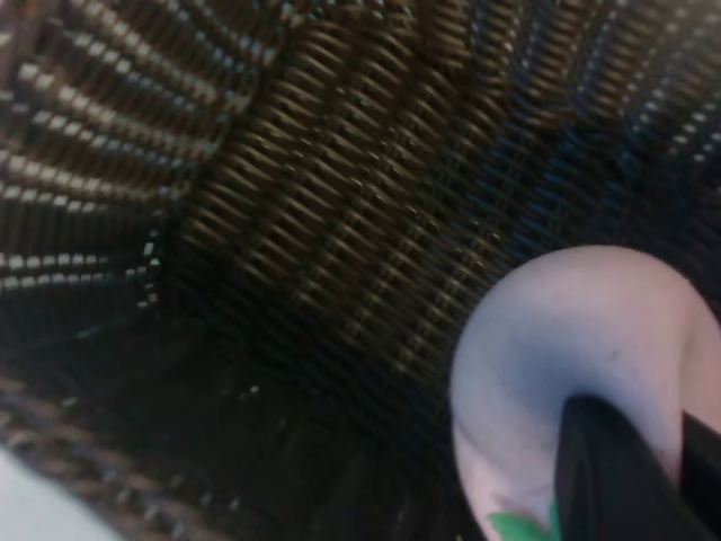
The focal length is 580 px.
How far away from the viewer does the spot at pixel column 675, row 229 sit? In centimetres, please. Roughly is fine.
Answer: 24 cm
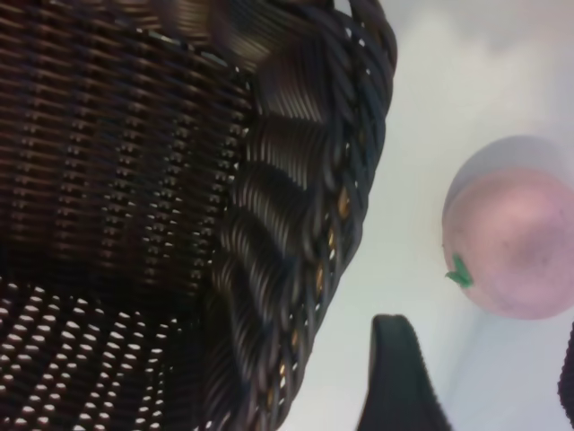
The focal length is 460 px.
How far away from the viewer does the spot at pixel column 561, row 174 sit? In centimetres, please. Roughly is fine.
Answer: 24 cm
